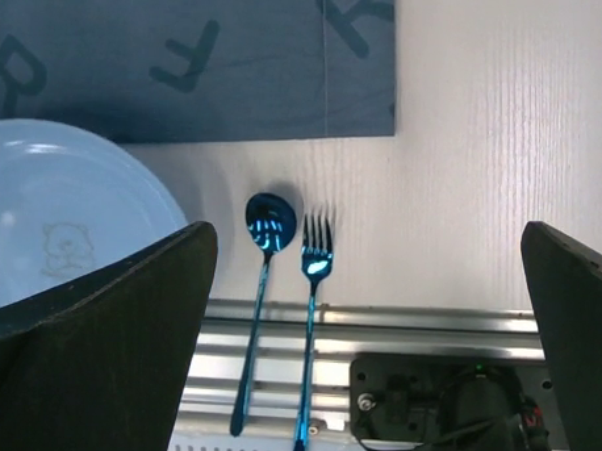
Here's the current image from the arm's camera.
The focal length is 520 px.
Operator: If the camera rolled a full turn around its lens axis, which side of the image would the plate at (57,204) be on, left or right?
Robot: Left
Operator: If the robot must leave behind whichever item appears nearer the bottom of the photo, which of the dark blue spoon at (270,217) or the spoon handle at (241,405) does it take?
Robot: The dark blue spoon
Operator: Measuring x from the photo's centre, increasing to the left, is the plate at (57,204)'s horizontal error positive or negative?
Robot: Positive
